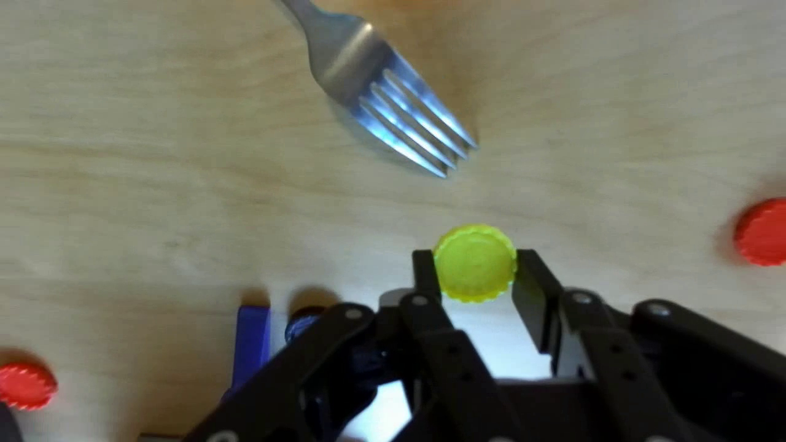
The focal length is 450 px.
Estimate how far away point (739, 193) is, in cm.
19.2
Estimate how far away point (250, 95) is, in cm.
17.9
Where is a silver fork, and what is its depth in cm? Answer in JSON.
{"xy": [366, 77], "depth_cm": 15.9}
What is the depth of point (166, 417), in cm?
27.0
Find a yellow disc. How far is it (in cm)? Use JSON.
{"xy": [473, 250], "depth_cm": 15.4}
